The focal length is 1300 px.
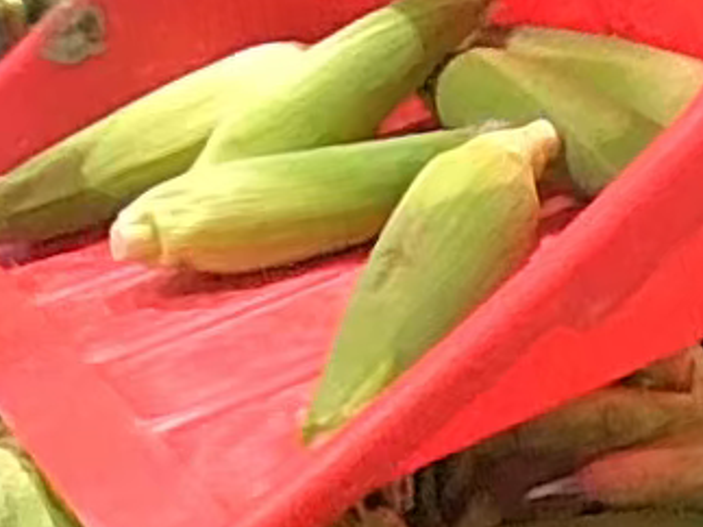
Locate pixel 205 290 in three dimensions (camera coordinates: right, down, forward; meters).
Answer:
(-0.080, 0.015, 0.721)

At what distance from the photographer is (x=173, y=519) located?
552 millimetres

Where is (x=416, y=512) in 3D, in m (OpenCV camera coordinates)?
(0.030, 0.115, 0.609)

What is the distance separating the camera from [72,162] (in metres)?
0.771

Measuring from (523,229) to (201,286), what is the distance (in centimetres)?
18.6

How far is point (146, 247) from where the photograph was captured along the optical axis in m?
0.705

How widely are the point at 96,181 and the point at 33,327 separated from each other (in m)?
0.120

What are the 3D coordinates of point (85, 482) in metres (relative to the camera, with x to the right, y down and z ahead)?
(-0.116, 0.095, 0.582)

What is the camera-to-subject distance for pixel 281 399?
0.628 meters

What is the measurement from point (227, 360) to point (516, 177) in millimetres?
176

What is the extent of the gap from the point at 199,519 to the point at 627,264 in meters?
0.206

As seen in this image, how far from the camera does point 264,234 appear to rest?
721 mm

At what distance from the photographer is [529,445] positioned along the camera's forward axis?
0.633 m

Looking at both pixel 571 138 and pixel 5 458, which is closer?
pixel 5 458

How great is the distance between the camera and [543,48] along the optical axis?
832 mm

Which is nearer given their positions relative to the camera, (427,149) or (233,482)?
(233,482)

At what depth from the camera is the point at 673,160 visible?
49.3 centimetres

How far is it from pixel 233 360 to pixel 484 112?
0.222 m

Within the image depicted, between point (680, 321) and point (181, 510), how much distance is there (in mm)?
238

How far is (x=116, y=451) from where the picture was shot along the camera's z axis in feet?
1.961
